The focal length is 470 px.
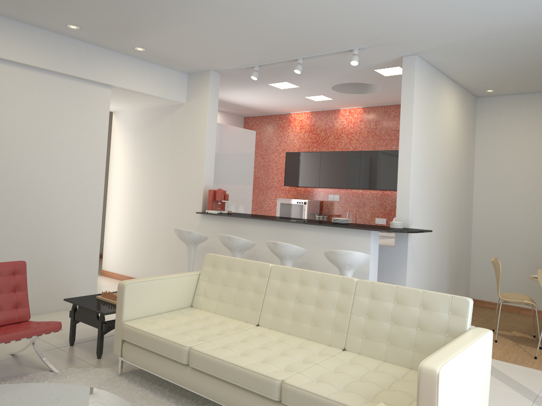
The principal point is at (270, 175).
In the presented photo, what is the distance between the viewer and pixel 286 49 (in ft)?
17.9

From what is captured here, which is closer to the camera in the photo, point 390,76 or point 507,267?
point 390,76

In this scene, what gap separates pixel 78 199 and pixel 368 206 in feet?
15.9

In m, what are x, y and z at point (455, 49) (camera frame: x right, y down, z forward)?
(2.02, -1.37, 5.13)

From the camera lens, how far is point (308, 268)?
5.30 meters

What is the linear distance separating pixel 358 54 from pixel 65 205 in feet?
12.7

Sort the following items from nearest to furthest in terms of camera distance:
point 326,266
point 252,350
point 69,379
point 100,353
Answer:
point 252,350 < point 69,379 < point 100,353 < point 326,266

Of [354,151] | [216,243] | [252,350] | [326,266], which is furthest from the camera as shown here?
[354,151]

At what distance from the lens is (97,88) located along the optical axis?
5.80 m

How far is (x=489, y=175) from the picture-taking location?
7.09 metres

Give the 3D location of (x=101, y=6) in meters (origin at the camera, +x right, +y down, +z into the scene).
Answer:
(-1.61, -1.60, 4.45)

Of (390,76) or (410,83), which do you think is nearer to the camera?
(410,83)

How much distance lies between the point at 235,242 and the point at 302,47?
2348 mm

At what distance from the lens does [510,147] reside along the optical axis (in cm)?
693

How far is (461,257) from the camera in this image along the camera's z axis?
6.80 meters

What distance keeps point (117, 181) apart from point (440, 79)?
520 centimetres

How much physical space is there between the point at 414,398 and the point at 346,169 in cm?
584

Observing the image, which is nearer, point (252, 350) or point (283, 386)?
point (283, 386)

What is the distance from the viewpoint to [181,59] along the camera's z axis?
609 cm

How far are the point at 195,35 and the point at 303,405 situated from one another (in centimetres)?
391

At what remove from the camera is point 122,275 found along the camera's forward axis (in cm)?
747

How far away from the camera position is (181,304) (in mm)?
4133

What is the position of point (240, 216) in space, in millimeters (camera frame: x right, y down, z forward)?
(-387, 515, 5860)
